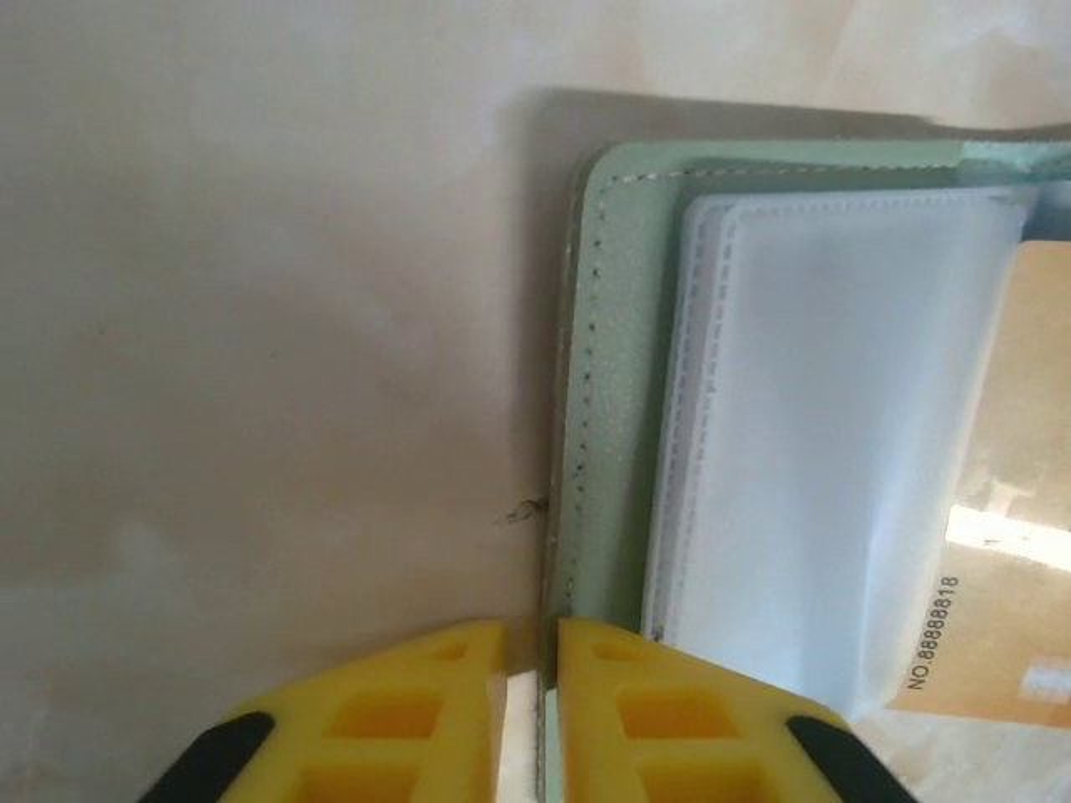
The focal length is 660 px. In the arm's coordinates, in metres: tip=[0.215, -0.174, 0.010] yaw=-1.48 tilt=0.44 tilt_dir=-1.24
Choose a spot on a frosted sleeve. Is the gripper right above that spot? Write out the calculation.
Frosted sleeve: pixel (837, 420)
Spot straight below the gripper: (528, 644)
Gap right in the image ≈ 0.040 m
Gap up in the image ≈ 0.032 m
Image right, in the arm's axes = (cos(yaw), sin(yaw)) = (cos(-1.48), sin(-1.48)) = (0.091, -0.996)
Image up, in the arm's axes = (-sin(yaw), cos(yaw)) = (0.996, 0.091)
Move = gap right * image right + gap up * image up = 0.040 * (0.091, -0.996) + 0.032 * (0.996, 0.091) = (0.036, -0.037) m
Target = tip + move = (0.215, -0.174) + (0.036, -0.037) = (0.251, -0.211) m
Distance to move = sqrt(0.036^2 + (-0.037)^2) = 0.052 m
Lined up (within 0.02 m)? 0.052 >= 0.02, so no
